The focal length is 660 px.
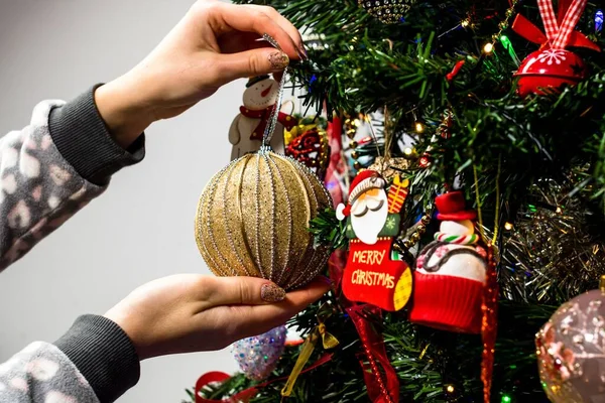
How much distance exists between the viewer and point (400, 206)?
0.52 m

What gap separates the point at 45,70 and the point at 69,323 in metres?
0.60

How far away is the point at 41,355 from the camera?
0.61 m

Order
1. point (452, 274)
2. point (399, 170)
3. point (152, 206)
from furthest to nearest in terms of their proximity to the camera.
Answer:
1. point (152, 206)
2. point (399, 170)
3. point (452, 274)

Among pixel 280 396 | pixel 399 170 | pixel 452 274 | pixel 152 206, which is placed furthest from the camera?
pixel 152 206

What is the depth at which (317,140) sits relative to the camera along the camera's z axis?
79 cm

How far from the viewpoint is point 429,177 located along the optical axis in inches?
21.0

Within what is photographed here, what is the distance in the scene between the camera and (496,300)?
47 centimetres

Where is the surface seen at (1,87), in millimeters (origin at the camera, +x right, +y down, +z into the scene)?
(-719, -273, 1579)

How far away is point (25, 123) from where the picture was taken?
1.57 meters

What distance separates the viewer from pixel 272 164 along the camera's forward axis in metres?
0.63

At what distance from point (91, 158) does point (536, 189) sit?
0.51 meters

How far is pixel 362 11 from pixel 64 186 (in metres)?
0.42

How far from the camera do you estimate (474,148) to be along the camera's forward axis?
1.36ft

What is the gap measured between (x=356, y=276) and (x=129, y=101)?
1.23 feet

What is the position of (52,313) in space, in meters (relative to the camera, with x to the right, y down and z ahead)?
(-0.59, 0.27, 1.56)

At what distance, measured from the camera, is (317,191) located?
0.65 meters

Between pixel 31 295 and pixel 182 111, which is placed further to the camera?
pixel 31 295

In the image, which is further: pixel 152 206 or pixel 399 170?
pixel 152 206

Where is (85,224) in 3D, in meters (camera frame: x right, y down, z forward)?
(-0.50, 0.05, 1.52)

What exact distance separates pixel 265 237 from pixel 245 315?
0.10 meters

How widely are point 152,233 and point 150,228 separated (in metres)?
0.01
